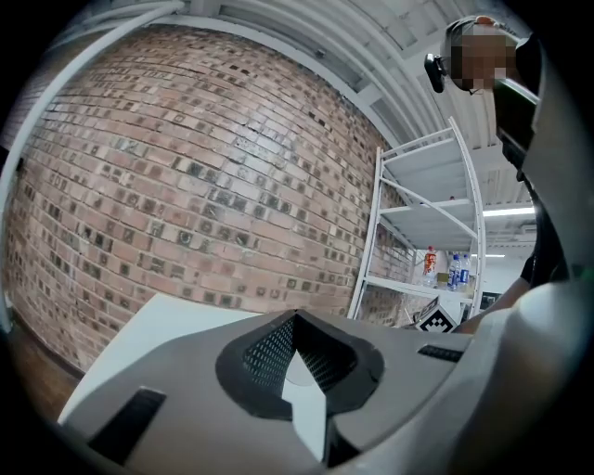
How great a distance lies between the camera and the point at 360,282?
33.45 inches

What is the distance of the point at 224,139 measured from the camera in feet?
1.595

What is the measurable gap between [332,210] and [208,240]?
1.998 ft

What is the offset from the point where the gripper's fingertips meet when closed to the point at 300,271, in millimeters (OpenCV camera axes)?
(5, 112, 510)

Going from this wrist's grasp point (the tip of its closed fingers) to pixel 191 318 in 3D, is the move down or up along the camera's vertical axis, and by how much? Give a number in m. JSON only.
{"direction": "down", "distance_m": 0.235}

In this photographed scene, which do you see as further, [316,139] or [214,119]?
[316,139]

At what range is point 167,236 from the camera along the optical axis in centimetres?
38.9

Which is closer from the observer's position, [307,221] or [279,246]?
[279,246]

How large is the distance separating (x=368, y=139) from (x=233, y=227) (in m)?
1.317

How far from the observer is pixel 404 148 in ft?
2.900

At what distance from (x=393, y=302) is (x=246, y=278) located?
1516 mm

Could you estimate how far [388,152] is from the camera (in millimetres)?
1001

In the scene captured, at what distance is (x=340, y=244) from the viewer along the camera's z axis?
76.6 centimetres

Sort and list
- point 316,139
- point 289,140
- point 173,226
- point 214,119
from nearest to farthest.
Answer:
point 173,226 → point 214,119 → point 289,140 → point 316,139

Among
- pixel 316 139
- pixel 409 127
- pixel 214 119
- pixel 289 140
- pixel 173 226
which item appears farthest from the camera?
pixel 409 127

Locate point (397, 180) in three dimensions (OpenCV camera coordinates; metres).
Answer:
(0.990, -0.539, 1.160)

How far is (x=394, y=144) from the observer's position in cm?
130.8

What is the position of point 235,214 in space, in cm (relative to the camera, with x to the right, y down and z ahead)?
(-23.5, -7.6, 50.2)

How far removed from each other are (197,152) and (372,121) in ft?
5.408

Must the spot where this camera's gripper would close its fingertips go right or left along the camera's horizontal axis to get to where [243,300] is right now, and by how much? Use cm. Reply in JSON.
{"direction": "left", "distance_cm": 21.7}

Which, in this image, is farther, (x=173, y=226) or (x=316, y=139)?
(x=316, y=139)

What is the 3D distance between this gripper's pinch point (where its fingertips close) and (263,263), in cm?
45.8

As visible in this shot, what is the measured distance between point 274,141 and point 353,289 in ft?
3.098

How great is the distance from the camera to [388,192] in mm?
1186

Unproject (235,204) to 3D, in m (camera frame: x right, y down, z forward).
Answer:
(-0.238, -0.116, 0.504)

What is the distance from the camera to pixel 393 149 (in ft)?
3.103

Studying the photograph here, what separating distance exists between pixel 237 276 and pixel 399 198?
1.681m
